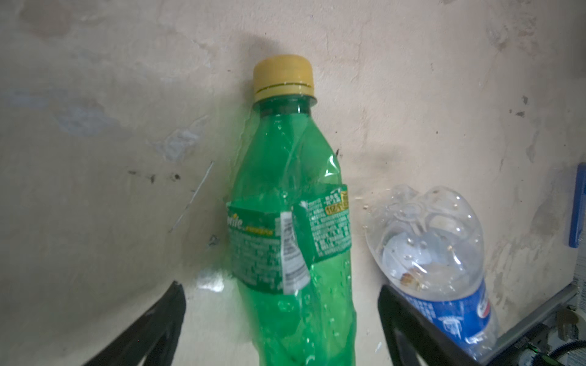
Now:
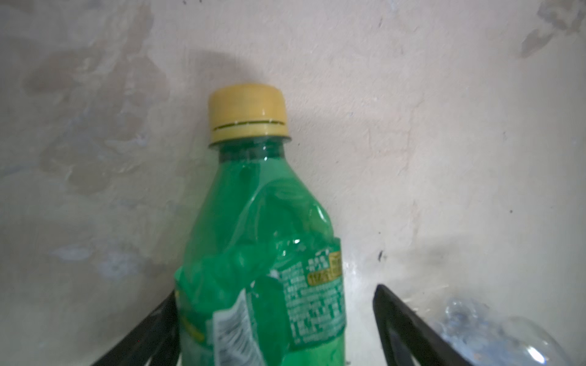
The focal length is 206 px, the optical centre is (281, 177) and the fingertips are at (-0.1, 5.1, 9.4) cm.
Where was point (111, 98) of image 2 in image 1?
out of view
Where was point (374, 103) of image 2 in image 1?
[331, 11]
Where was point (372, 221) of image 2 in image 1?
[330, 120]
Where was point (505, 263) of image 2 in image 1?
[433, 174]
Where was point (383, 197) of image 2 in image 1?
[339, 100]
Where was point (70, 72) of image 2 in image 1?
out of view
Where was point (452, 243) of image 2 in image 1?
[394, 152]
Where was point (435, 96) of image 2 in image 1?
[380, 18]
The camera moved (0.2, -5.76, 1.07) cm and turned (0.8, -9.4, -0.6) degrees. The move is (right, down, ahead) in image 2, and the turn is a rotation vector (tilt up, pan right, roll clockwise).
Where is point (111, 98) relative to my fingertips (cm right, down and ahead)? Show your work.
Same point in image 1: out of view, so can't triangulate
Depth by eye: about 8.3 cm
Right of the camera: about -6.9 cm
Down from the camera: about -3.0 cm
Offset = (right, down, depth) - fingertips = (-6.9, -3.0, 8.3) - (-0.1, 5.1, 9.4) = (-6.8, -8.1, -1.1) cm
Is that point where the fingertips would close? no
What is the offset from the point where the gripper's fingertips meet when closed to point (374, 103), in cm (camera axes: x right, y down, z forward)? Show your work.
Same point in image 1: (331, 11)
Lens distortion: small
Corrected for the turn = (331, 11) rotated by (-0.8, 9.4, 0.6) degrees = (370, 7)
Disparity in y = 7 - 103 = -96 px
Pixels from centre = 7 - 177 = -170 px
Depth = (focal length * move down - pixels from centre * move ahead) / disparity = (206 * (-5.76) - (-170) * 1.07) / (-96) = (-1186.56 - (-181.9)) / (-96) = -1004.66 / (-96) = 10.5 cm
Right of the camera: about 4.8 cm
Down from the camera: about -3.5 cm
Offset = (right, down, depth) - fingertips = (4.8, -3.5, 10.5) - (-0.1, 5.1, 9.4) = (4.9, -8.6, 1.1) cm
Is that point where the fingertips would close? no
